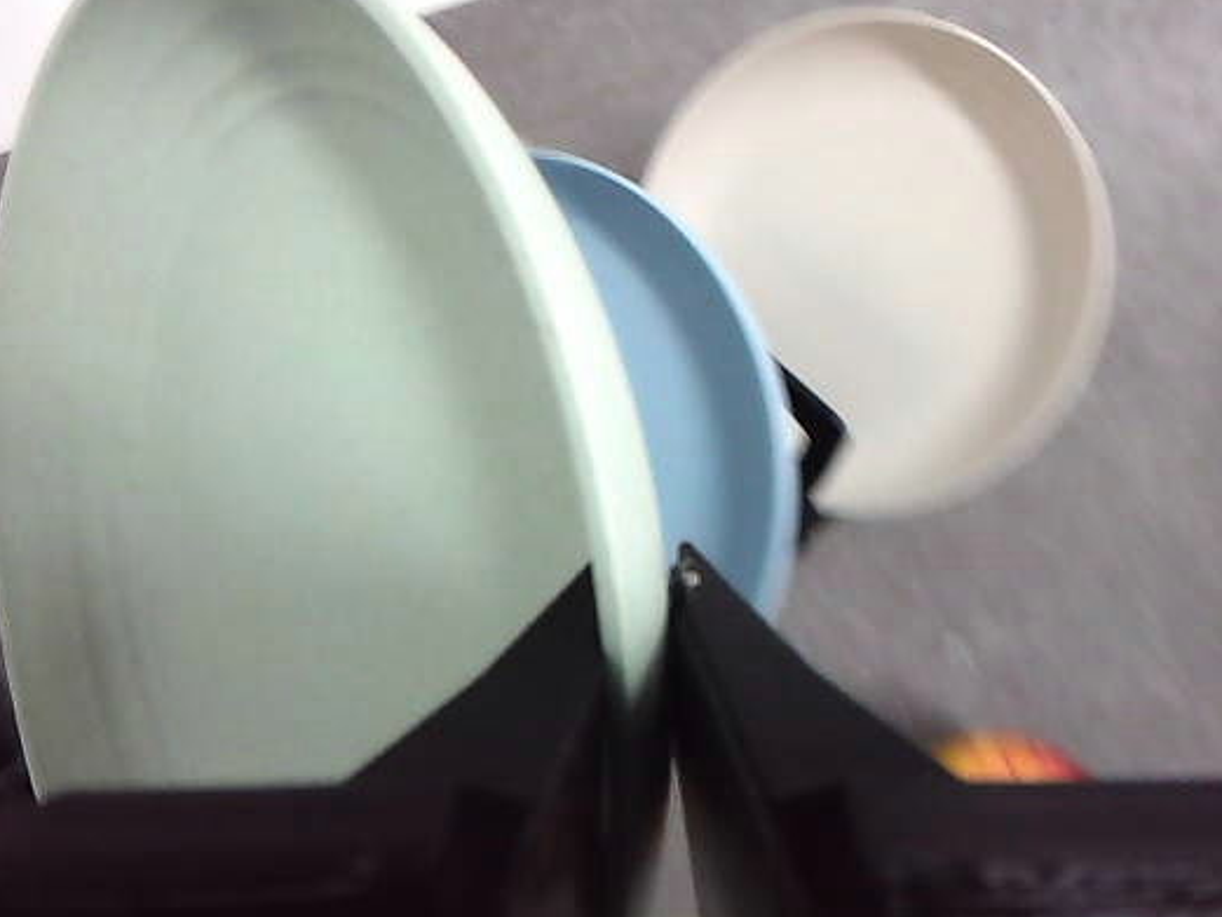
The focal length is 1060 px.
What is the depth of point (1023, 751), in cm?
36.5
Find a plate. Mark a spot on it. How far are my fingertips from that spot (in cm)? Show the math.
Where the fingertips would meet: at (647, 581), depth ≈ 13.3 cm
Plate: at (894, 188), depth ≈ 44.0 cm
Forward = object depth − fingertip depth = 44.0 − 13.3 = 30.7 cm
Right of the fingertips ≈ 10.2 cm
Down from the fingertips ≈ -10.0 cm
Total distance = √(forward² + right² + down²) = √(30.7² + 10.2² + (-10.0)²) = 33.9 cm
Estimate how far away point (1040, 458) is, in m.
0.519
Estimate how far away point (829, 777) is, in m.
0.078
